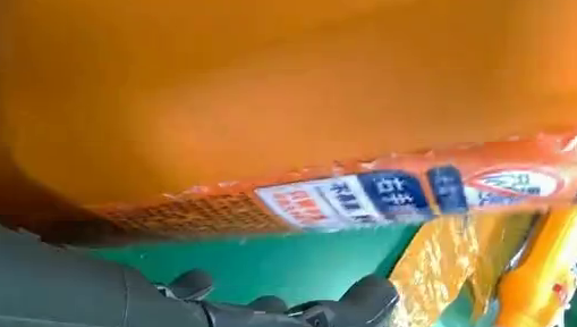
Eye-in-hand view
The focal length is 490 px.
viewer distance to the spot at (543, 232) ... 57.2 cm.
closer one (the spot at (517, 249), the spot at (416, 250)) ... The spot at (416, 250).
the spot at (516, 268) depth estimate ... 57.6 cm.
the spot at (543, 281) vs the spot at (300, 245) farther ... The spot at (543, 281).
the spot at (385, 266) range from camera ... 41.4 cm.
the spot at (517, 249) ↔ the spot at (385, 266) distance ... 27.4 cm.
